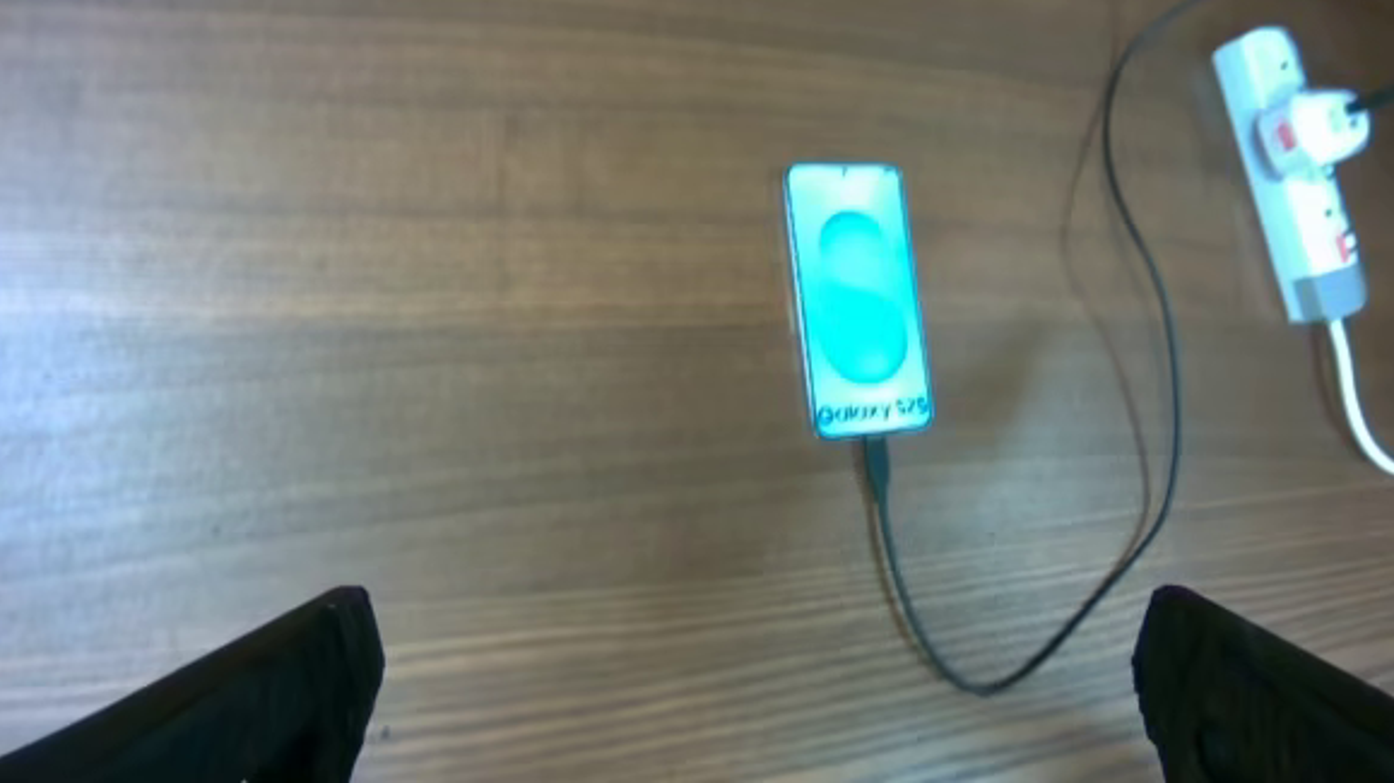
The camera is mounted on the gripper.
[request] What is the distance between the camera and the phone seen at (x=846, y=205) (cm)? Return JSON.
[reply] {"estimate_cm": 42.1}
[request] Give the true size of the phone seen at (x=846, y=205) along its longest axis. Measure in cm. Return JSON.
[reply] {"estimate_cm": 14.7}
